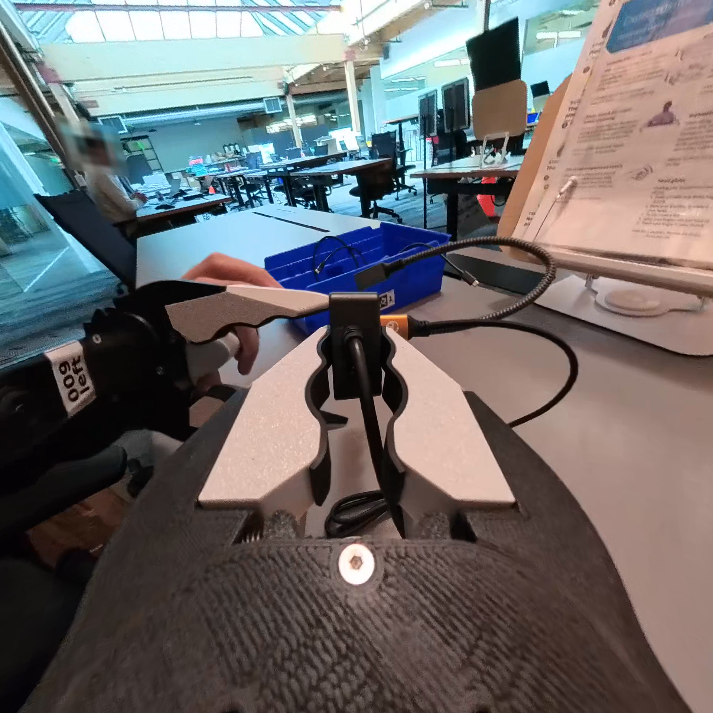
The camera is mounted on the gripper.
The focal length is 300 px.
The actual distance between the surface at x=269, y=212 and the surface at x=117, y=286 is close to 289 cm.
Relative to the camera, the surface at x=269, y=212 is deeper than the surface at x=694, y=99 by 127 cm.
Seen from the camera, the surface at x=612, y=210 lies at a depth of 35 cm.
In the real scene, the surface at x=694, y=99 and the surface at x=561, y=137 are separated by 12 cm, point to point.
